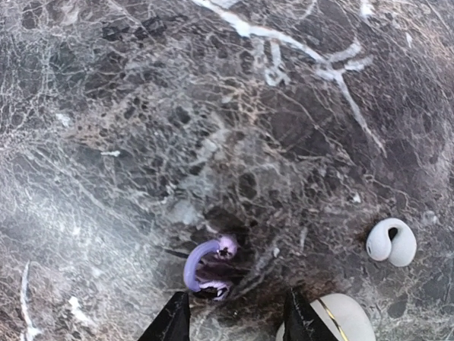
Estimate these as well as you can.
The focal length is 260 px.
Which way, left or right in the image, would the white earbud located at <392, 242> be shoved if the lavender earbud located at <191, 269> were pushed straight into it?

right

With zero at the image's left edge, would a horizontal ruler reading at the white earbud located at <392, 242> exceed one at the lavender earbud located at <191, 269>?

yes

